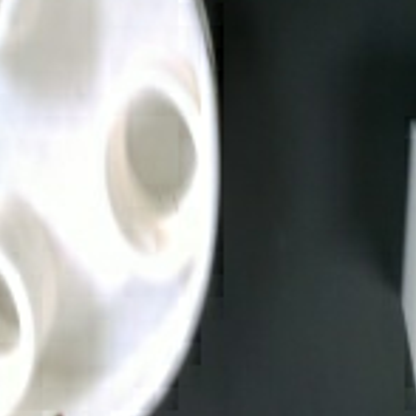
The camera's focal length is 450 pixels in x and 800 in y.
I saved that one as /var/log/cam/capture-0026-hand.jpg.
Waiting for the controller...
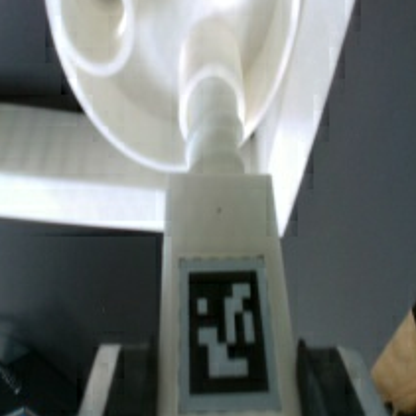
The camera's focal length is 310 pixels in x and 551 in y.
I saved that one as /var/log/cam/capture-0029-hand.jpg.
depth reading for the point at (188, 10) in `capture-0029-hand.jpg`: 146 millimetres
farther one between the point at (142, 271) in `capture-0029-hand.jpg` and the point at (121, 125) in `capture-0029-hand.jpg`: the point at (142, 271) in `capture-0029-hand.jpg`
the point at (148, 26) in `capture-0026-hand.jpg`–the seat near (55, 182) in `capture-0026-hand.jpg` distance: 41 millimetres
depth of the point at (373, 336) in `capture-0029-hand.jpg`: 322 millimetres
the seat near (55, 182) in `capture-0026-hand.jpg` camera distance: 144 millimetres
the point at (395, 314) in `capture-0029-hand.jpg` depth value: 306 millimetres
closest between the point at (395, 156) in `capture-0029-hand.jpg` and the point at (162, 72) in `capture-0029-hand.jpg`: the point at (162, 72) in `capture-0029-hand.jpg`
